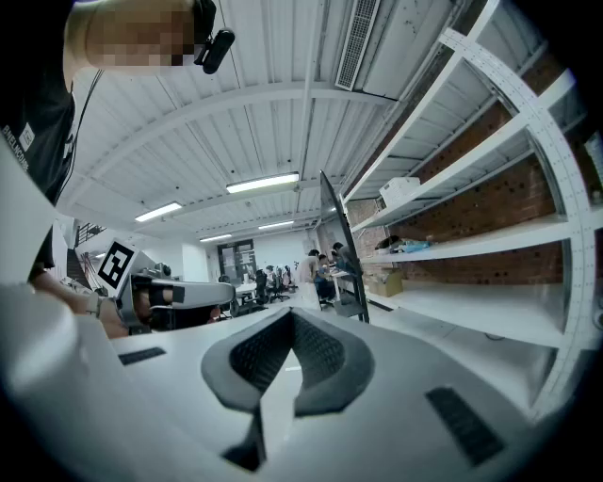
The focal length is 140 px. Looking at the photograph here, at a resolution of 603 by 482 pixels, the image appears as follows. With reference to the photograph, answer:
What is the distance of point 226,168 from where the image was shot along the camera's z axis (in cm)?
214.7

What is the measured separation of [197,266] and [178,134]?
423.4 centimetres

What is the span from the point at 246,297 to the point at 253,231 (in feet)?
8.269

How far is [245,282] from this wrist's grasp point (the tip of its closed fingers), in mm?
4199

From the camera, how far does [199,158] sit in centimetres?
173.2

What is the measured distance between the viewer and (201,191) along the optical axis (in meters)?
2.509

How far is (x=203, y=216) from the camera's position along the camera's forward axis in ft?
11.754

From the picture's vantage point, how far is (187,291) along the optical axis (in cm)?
13.6

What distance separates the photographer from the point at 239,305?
2.560 metres

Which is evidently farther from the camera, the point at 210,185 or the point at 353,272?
the point at 210,185

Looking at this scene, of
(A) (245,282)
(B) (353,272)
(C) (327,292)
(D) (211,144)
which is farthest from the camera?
(A) (245,282)

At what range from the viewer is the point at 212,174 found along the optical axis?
85.28 inches

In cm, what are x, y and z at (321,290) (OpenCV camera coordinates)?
(60.2, 109.4, 301.7)

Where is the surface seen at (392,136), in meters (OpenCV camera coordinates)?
(1.282, -1.361, 1.405)

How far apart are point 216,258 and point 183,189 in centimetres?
305.3

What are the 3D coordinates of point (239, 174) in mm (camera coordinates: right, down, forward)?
(-993, -1210, 2375)

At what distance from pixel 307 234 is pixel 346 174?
2864 millimetres

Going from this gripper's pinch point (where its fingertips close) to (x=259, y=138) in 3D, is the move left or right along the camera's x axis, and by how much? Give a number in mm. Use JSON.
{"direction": "left", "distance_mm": 478}

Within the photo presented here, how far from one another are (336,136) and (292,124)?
0.750 m

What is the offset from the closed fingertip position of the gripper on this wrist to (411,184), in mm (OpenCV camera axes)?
(1027, -542, 889)

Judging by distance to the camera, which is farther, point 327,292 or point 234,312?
point 327,292

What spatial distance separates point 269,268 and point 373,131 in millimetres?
4290

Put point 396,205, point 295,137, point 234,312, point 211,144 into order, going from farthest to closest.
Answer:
point 234,312 > point 295,137 > point 211,144 > point 396,205

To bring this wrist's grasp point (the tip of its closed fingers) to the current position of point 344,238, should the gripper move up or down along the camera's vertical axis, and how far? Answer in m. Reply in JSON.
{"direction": "up", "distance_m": 0.066}

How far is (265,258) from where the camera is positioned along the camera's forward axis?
4.998 metres

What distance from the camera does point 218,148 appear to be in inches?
66.02
